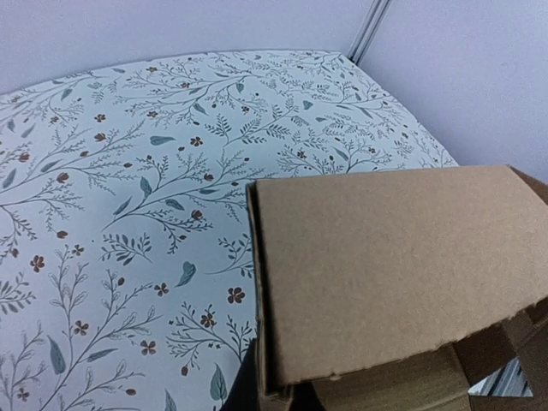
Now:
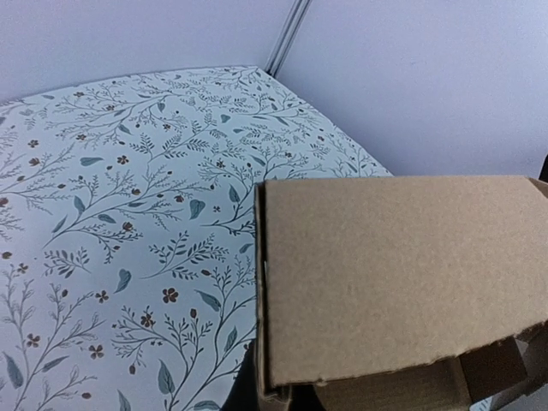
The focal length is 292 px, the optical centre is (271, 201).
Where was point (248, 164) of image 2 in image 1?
[331, 157]
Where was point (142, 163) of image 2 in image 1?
[217, 146]
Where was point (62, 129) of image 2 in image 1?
[132, 105]
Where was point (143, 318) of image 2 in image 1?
[204, 317]
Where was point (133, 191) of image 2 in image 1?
[205, 176]
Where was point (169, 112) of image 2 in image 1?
[249, 94]
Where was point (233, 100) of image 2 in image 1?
[316, 86]
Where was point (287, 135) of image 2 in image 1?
[371, 129]
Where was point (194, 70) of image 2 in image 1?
[275, 52]
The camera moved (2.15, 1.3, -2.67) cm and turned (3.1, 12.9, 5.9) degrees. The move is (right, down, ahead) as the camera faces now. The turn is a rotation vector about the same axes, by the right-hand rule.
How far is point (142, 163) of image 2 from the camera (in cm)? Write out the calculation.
Same point in image 1: (217, 146)
Lens distortion: too large to triangulate
Estimated depth ≈ 37.0 cm
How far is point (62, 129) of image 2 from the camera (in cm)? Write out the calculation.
Same point in image 1: (132, 105)
Lens distortion: too large to triangulate
Estimated depth ≈ 34.6 cm
